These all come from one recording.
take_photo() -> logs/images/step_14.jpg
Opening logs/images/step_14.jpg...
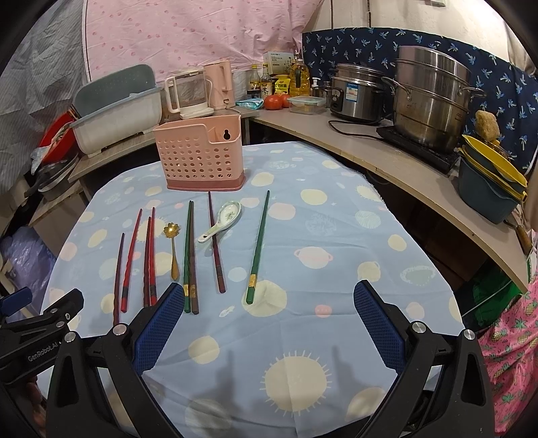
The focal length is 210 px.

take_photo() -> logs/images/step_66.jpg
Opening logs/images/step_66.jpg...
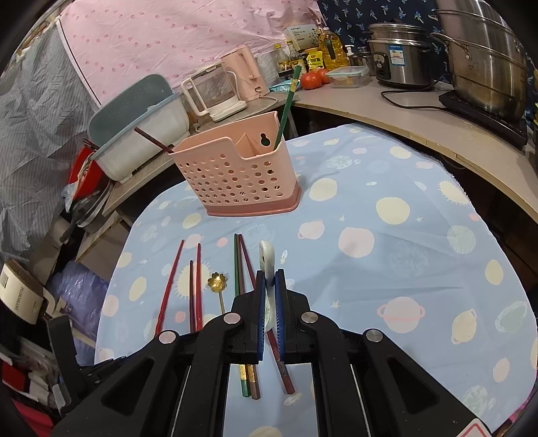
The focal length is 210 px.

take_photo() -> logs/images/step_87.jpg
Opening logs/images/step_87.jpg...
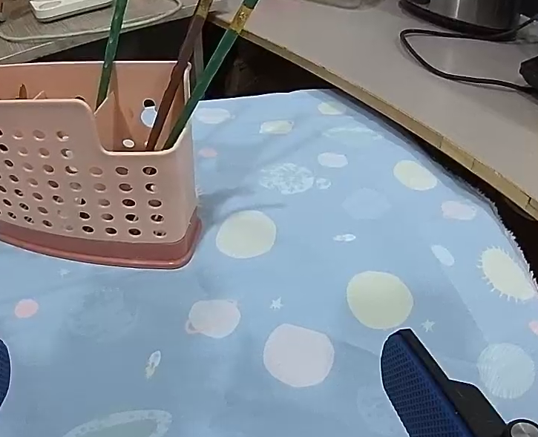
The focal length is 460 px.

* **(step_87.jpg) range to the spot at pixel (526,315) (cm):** 32.7
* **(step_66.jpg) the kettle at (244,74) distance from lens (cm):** 66.8
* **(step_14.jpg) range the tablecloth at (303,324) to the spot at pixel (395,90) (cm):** 71.2
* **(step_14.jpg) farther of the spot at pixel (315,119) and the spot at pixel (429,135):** spot at pixel (315,119)
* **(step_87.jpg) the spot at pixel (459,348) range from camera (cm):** 30.3
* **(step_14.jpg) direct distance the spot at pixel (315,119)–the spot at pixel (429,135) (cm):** 46.3
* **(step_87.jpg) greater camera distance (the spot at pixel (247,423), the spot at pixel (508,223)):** spot at pixel (508,223)
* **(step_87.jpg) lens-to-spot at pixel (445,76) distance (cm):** 56.6
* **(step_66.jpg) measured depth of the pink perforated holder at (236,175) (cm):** 29.8
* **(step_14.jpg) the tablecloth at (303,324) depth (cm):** 21.2
